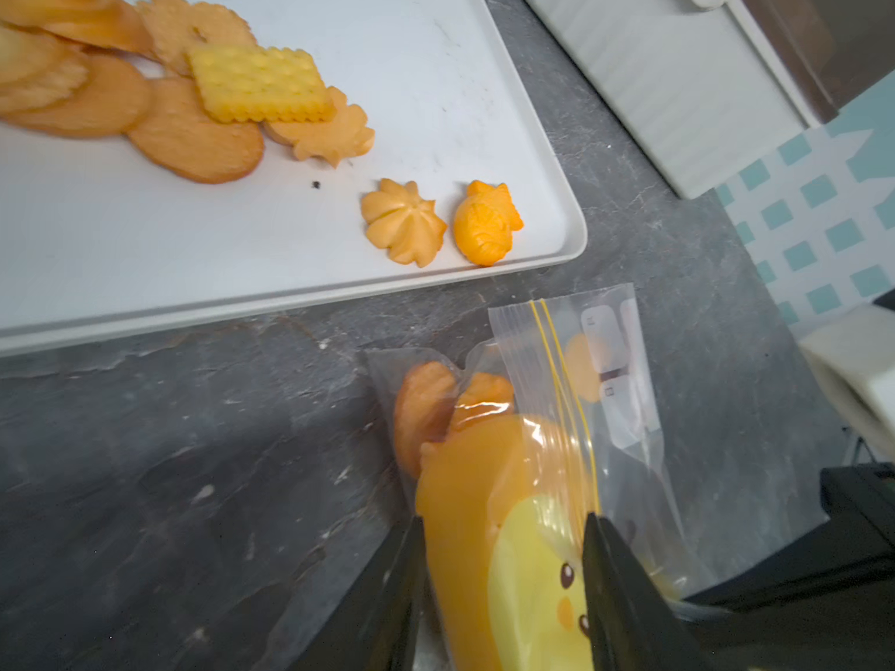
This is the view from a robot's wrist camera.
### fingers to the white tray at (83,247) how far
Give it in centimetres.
14.8 centimetres

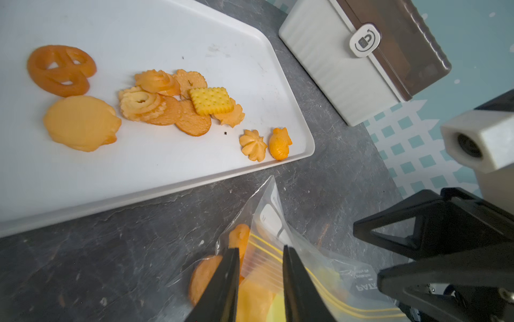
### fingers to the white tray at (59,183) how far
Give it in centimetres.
14.5 centimetres

